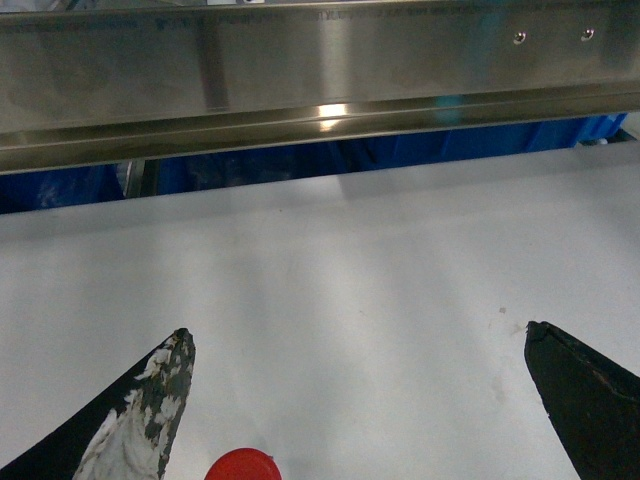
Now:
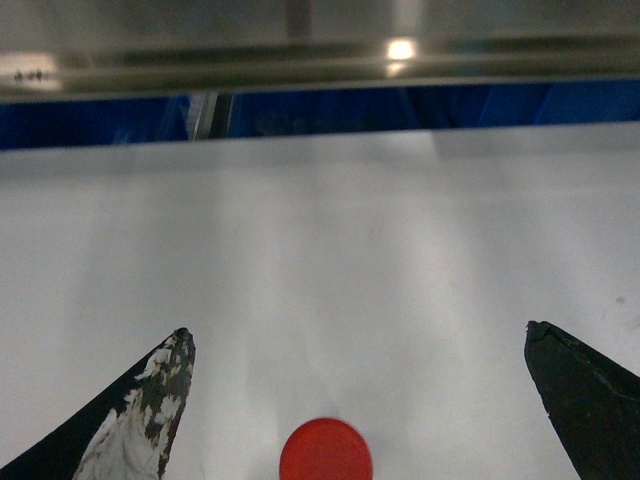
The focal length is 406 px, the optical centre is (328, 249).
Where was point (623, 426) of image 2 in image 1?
on the gripper
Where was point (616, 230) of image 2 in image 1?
[497, 250]
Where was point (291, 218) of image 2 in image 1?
[213, 266]
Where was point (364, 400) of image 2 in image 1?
[288, 427]
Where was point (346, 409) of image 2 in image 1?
[272, 438]
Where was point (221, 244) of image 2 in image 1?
[147, 296]
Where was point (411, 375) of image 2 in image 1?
[329, 399]
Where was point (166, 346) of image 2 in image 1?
on the gripper
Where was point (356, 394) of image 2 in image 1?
[280, 423]
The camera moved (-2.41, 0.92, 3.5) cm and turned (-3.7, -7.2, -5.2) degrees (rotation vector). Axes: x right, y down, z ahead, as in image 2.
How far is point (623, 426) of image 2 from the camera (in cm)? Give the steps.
Match in image 1: it moves with the camera, so can't triangulate
Depth ≈ 7.4 cm
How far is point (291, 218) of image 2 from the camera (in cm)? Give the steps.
Match in image 1: (213, 266)
Lens distortion: small
Corrected for the turn = (213, 266) rotated by (3.7, 7.2, 5.2) degrees = (267, 232)
Shift in x = 267 - 291 = -24 px
Pixels from centre = 267 - 328 = -61 px
Depth = (focal length × move right - pixels from centre × move ahead) / shift = (406 × (-2.41) - (-61) × 3.5) / (-24) = (-978.46 - (-213.5)) / (-24) = -764.96 / (-24) = 31.9 cm
